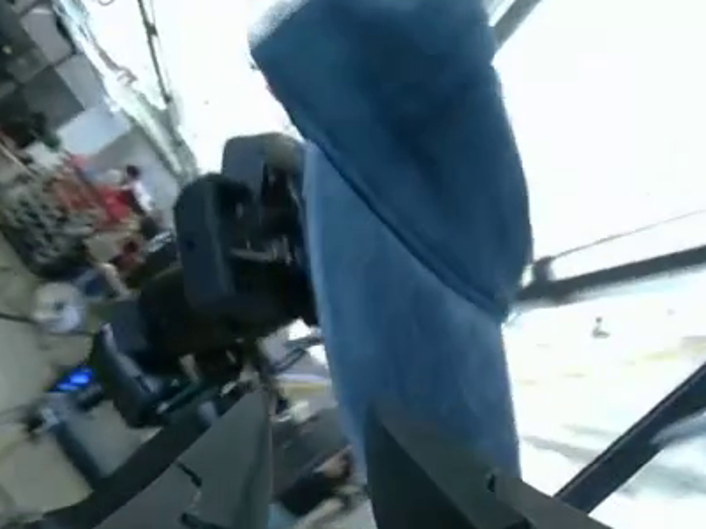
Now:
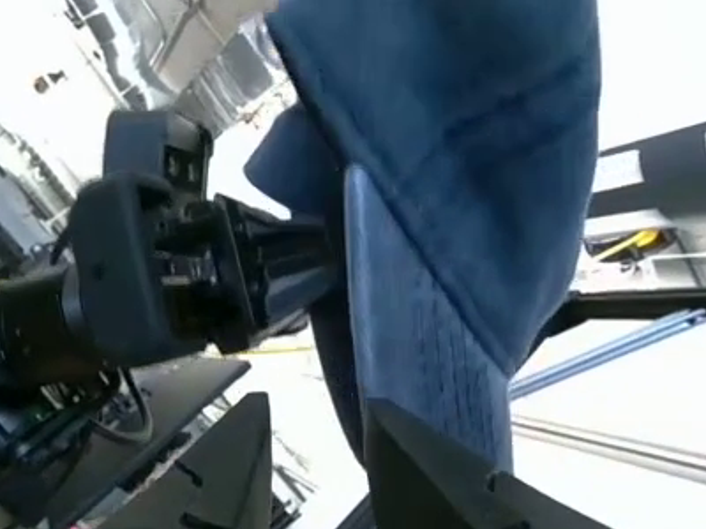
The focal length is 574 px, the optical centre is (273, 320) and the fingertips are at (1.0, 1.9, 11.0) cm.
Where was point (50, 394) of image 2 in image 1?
[186, 364]
